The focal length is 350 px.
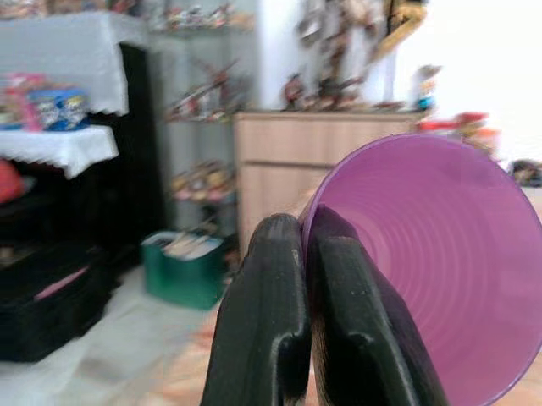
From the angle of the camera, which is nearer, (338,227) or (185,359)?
(338,227)

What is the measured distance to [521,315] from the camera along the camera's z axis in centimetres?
10.0

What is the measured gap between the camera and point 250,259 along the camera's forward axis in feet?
0.23

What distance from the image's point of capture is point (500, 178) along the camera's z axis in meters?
0.10

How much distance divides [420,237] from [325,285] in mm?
87

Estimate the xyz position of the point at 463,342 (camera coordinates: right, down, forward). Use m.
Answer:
(0.060, 0.044, 0.110)

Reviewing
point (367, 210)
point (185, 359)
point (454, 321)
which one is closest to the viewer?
point (454, 321)

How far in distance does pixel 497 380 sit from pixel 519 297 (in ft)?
0.08

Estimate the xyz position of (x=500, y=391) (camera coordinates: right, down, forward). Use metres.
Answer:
(0.059, 0.049, 0.091)

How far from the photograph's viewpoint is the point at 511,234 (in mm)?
107

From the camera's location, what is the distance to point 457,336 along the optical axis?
0.11 metres

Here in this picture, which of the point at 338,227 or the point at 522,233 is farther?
the point at 522,233

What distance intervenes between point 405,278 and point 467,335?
3.5cm

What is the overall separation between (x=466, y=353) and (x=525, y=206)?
4.8 cm

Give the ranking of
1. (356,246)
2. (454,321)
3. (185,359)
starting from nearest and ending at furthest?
(356,246), (454,321), (185,359)

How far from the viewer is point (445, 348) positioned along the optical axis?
11.4 centimetres

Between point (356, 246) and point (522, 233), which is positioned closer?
point (356, 246)

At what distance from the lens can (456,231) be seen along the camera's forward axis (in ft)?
0.41

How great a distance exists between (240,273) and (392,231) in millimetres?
96

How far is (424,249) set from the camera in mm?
136

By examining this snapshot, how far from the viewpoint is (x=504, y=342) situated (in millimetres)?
100

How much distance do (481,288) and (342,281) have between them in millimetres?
78

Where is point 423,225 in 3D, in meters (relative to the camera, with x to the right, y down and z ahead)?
(0.057, 0.008, 0.134)
